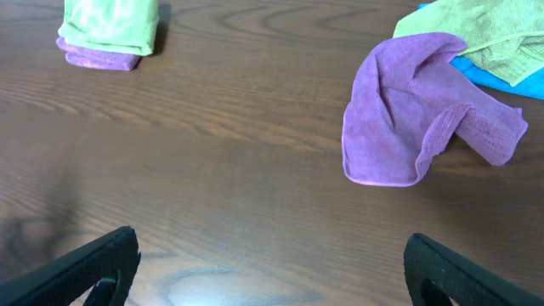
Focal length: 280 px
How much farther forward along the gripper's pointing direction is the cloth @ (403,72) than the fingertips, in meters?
About 0.290m.
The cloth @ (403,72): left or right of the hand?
Right.
